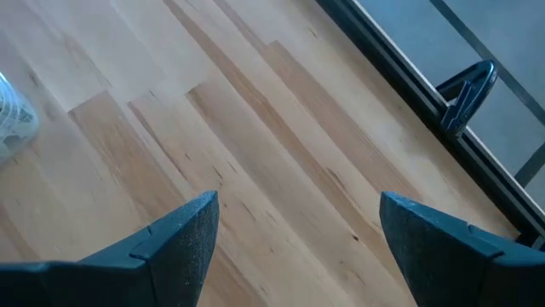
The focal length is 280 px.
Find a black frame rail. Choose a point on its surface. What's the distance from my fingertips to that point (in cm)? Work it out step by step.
Where the fingertips would meet: pixel (304, 201), depth ≈ 10.9 cm
Black frame rail: pixel (515, 204), depth ≈ 28.1 cm
Ahead = object depth - fingertip depth = 28.1 - 10.9 = 17.2 cm
Right of the fingertips ≈ 23.3 cm
Down from the fingertips ≈ 3.3 cm
Total distance = sqrt(ahead^2 + right^2 + down^2) = sqrt(17.2^2 + 23.3^2 + 3.3^2) = 29.1 cm
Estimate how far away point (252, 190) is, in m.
0.26
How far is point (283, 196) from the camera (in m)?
0.26
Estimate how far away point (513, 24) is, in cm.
157.9
